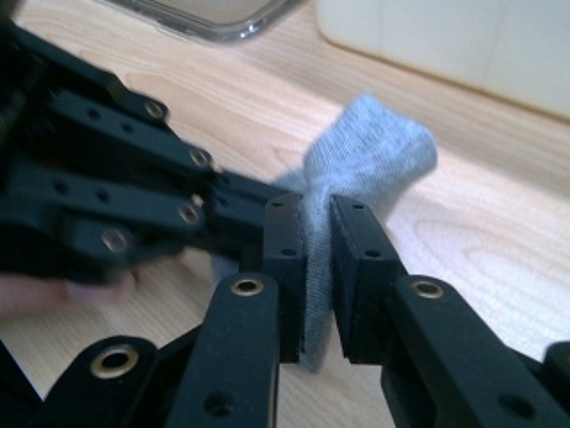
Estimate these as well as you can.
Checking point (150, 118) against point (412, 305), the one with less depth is point (412, 305).
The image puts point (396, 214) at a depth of 6 inches.
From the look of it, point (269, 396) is 2 inches from the camera.
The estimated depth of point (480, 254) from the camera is 6 inches.
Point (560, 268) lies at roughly 5 inches from the camera.
